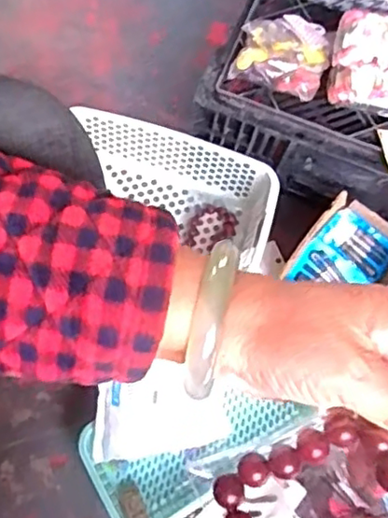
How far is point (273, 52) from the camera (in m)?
0.668
